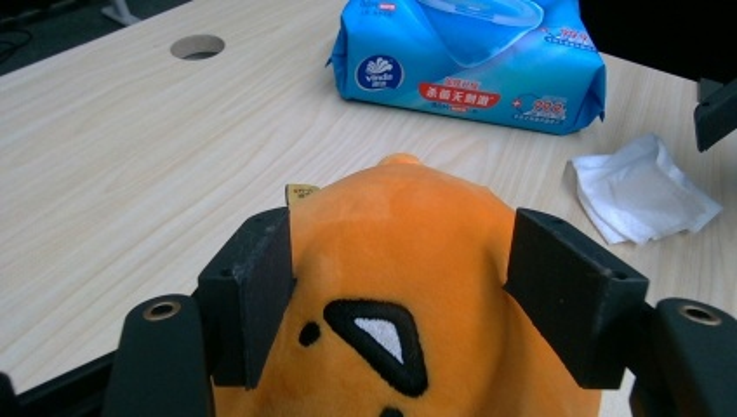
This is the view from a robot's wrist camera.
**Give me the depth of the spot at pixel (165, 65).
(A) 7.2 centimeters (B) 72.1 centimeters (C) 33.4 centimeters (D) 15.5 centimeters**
(C)

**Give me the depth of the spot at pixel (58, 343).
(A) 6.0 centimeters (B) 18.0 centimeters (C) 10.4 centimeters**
(B)

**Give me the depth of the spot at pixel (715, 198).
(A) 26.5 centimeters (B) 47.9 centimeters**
(A)

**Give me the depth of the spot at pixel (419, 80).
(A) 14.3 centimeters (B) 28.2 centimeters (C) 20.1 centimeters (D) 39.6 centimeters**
(B)

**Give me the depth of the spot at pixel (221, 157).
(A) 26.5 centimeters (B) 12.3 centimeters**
(A)

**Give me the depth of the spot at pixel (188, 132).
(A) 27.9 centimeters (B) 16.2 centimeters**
(A)

